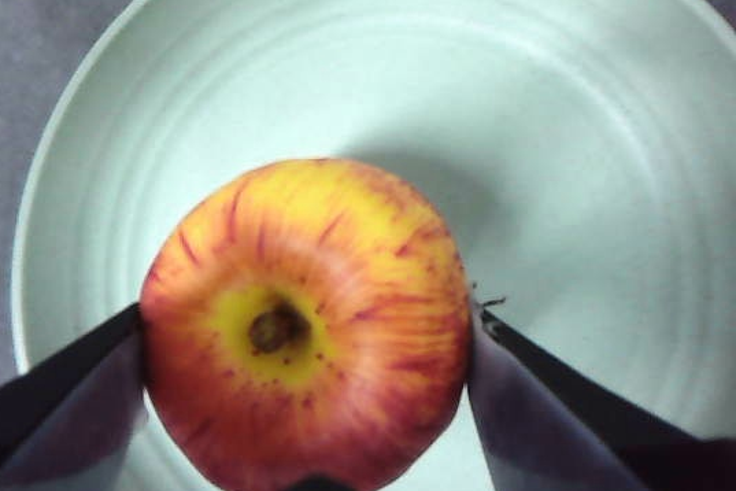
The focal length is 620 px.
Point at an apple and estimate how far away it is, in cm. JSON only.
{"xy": [304, 302], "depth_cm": 10.5}
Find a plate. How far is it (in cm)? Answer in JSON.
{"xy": [479, 44], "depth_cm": 16.8}
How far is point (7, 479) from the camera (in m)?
0.067
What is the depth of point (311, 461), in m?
0.101
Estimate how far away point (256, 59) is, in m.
0.182
